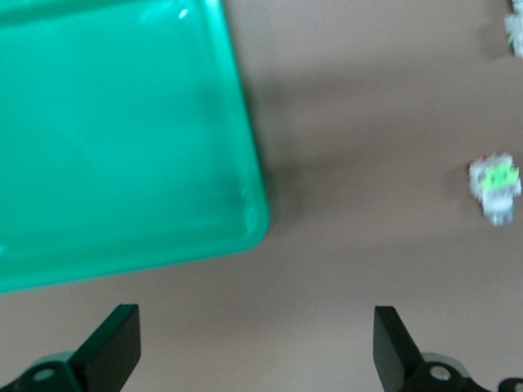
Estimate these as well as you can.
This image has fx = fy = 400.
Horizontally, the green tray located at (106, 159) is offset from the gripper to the left.
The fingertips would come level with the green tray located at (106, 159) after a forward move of 22.1 centimeters.
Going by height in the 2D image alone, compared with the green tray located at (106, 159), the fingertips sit lower.
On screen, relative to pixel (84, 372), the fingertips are higher.
